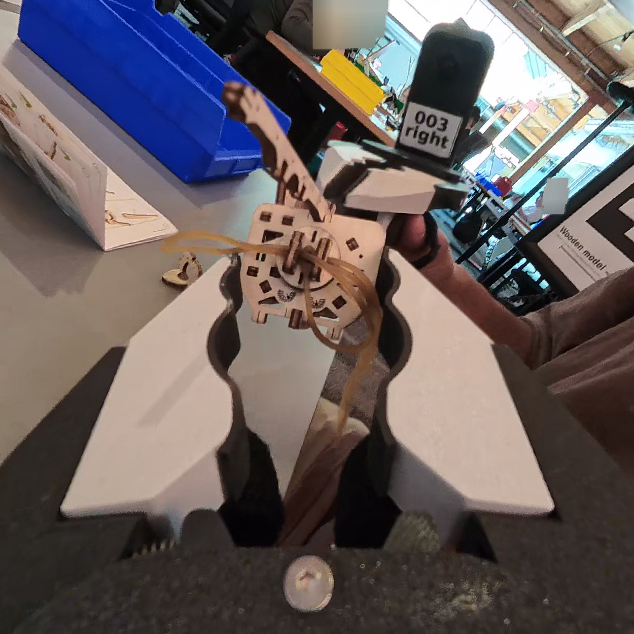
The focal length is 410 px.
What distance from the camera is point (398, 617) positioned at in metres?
0.049

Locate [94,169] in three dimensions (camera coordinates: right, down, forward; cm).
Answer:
(-14.0, -9.4, 25.1)

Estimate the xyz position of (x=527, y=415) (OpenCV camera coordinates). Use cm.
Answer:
(4.0, 1.8, 7.8)

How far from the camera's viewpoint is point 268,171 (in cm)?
70.1

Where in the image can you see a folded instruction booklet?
(28, 139)

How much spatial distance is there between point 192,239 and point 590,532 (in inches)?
15.82

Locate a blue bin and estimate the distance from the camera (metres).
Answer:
(143, 76), 0.435 metres

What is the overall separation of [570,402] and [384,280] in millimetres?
215

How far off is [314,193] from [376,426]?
76 millimetres

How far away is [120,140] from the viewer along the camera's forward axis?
1.491 feet

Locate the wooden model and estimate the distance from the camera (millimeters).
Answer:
[312,271], 128 millimeters

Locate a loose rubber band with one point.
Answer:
(359,318)

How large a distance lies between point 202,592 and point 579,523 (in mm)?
54

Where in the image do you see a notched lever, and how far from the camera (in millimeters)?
[275,150], 108 millimeters

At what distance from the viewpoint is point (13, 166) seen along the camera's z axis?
12.55 inches

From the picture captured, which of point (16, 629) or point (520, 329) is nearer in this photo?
point (16, 629)

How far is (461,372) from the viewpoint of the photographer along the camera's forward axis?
0.287 ft

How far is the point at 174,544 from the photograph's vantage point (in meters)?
0.068

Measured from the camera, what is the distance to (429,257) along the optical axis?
0.289m

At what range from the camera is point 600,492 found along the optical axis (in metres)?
0.066
